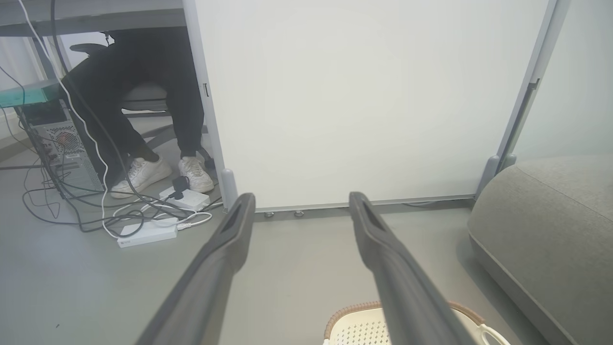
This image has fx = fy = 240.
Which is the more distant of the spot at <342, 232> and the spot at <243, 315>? the spot at <342, 232>
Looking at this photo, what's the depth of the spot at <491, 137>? 32.2 inches
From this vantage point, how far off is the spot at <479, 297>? 24.1 inches
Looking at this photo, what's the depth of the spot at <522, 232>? 19.7 inches
